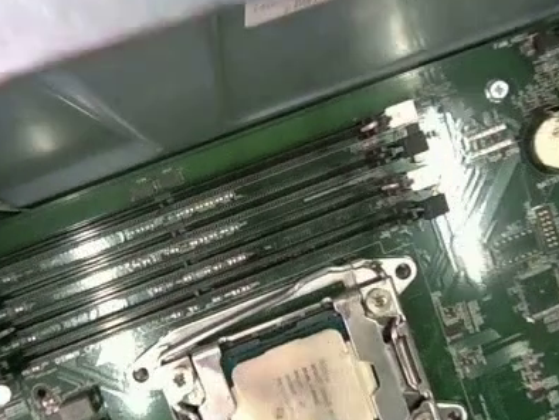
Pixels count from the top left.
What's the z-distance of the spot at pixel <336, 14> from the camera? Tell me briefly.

0.098 m, roughly.

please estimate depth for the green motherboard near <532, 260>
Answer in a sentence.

The depth is 0.196 m.

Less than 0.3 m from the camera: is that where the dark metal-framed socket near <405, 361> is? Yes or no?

yes

